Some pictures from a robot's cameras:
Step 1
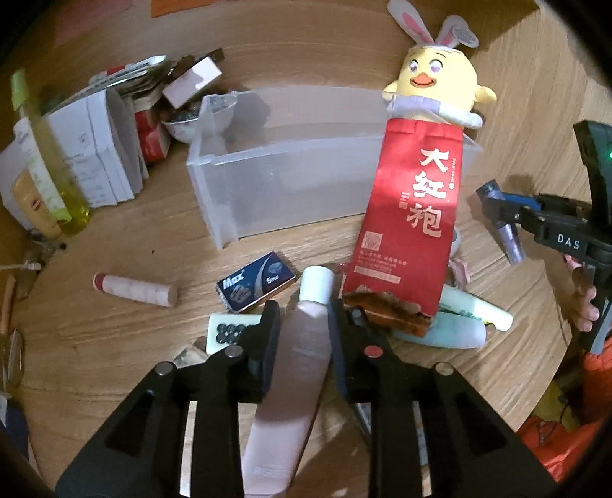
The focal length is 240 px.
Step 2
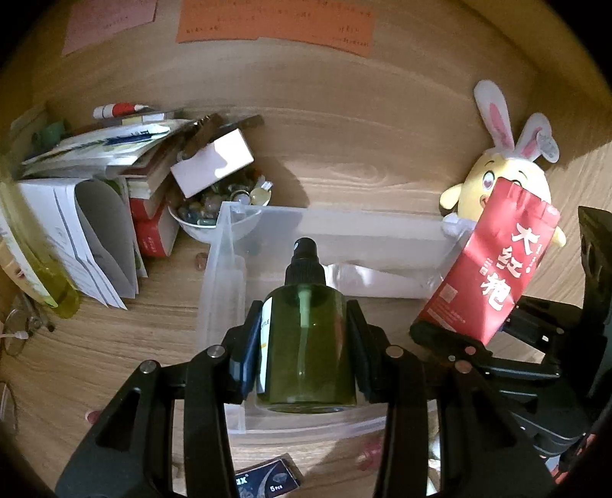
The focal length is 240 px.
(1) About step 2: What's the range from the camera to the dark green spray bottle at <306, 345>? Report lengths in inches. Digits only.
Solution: 3.2
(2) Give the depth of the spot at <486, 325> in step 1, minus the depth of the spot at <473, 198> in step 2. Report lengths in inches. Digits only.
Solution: -5.6
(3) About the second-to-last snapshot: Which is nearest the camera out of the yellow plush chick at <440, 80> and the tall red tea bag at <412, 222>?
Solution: tall red tea bag
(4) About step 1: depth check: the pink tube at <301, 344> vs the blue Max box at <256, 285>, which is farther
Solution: blue Max box
